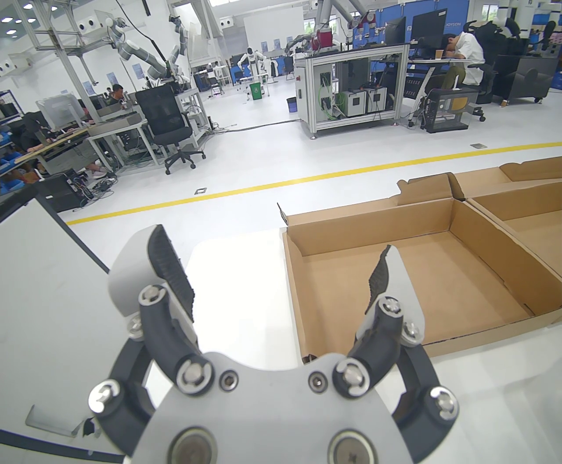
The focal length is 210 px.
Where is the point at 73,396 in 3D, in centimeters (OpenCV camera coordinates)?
(-38.6, 31.0, 36.1)

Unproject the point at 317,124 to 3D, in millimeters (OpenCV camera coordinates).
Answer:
(590, -1510, 2837)

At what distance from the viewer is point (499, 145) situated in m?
2.01

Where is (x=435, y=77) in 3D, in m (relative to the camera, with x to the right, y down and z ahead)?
(1.997, -1.956, 2.410)

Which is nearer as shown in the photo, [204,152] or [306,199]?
[306,199]

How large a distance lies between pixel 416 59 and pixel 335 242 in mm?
3330

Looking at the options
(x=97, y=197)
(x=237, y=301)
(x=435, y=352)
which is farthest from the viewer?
(x=97, y=197)

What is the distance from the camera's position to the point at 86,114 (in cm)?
314.6

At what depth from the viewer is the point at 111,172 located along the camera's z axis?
3.13 m

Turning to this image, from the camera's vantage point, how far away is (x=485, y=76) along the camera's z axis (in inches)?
99.62

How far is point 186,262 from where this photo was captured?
4.879 feet

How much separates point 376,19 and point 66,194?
14.808 feet

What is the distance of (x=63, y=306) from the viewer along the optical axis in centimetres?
39.4

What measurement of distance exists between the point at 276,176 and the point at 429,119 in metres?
2.07

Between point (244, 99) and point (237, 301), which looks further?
point (244, 99)

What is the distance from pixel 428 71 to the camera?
2.32m

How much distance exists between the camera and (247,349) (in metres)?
0.30

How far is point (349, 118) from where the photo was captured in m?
2.78

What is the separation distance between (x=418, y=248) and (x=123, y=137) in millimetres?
4354

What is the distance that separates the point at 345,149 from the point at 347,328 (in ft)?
8.44

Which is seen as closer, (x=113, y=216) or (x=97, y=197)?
(x=113, y=216)

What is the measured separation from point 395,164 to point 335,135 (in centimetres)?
108.3

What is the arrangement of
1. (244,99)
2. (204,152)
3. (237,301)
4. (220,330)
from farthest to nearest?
(244,99)
(204,152)
(237,301)
(220,330)
